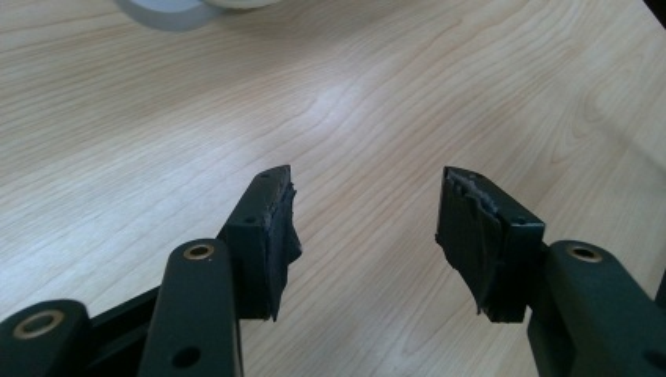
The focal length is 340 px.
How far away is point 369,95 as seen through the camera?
20.5 cm

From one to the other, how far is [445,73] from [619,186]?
0.182 meters

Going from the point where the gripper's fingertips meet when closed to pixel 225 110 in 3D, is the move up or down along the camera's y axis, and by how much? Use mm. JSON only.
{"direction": "up", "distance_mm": 40}

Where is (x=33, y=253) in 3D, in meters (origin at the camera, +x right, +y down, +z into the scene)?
(-0.108, 0.023, 0.122)

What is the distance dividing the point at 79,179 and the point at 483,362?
20.9 centimetres

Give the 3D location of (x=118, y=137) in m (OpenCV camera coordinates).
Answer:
(-0.091, -0.022, 0.144)

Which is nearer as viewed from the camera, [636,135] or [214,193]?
[214,193]

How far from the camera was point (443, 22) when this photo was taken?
0.836ft

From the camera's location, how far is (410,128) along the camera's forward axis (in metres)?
0.210

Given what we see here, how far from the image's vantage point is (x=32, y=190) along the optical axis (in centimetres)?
12.7

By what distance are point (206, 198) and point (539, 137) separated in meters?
0.243

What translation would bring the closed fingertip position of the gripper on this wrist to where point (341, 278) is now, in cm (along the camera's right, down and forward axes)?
(-0.6, 4.1, 5.2)

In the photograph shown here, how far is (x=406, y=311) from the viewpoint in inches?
6.74

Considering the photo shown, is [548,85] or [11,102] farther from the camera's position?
[548,85]

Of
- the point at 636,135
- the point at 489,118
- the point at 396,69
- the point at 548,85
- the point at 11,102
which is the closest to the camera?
the point at 11,102

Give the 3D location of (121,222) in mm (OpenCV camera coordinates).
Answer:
(-84, 13, 135)

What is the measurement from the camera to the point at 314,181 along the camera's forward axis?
0.174 metres

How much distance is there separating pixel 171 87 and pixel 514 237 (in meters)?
0.156

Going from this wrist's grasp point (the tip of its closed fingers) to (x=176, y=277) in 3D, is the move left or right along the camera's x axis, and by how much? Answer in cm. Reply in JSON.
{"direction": "left", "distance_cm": 3.9}

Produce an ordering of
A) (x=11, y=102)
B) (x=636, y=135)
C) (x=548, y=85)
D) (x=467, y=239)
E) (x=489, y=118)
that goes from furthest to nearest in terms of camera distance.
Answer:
1. (x=636, y=135)
2. (x=548, y=85)
3. (x=489, y=118)
4. (x=11, y=102)
5. (x=467, y=239)

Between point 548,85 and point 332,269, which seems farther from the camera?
point 548,85

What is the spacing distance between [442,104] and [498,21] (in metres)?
0.123

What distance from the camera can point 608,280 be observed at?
6.0cm

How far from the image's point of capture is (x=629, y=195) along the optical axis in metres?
0.281

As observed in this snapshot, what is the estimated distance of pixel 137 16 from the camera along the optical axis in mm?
161

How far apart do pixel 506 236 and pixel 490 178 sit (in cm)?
16.8

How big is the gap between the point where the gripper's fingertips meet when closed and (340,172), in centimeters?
7.0
